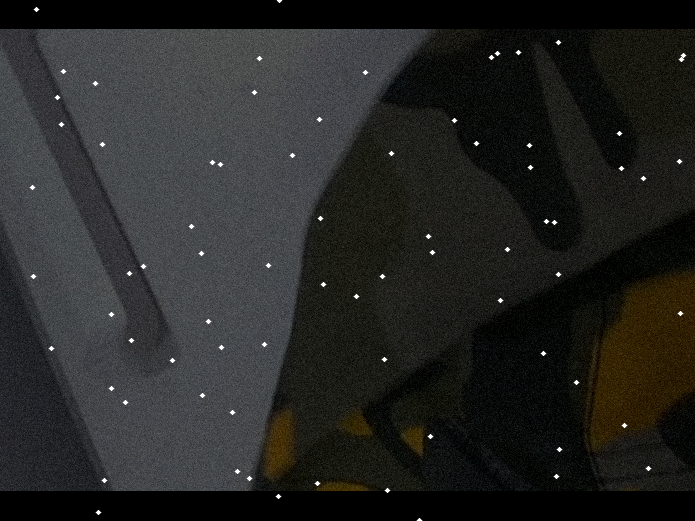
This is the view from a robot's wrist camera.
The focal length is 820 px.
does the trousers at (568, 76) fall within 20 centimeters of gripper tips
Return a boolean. true
